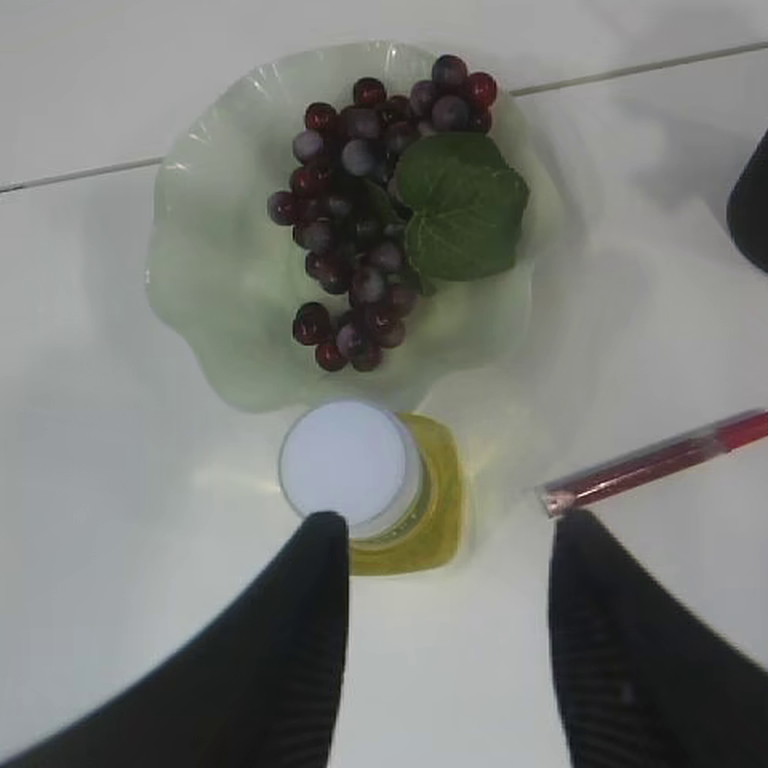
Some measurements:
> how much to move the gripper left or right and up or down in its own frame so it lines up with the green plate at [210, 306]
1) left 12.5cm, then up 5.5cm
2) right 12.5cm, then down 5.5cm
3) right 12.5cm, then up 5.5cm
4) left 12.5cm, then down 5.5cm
4
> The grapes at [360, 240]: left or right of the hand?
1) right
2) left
2
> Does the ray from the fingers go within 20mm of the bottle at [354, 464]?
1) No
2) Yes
1
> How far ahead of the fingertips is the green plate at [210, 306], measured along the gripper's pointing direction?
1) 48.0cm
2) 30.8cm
2
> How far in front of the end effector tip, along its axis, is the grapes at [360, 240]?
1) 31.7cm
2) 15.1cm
1
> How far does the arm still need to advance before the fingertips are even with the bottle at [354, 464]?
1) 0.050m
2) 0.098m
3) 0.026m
2
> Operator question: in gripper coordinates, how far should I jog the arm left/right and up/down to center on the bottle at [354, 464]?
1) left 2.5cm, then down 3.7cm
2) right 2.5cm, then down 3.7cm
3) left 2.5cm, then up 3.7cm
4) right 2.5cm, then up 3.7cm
1
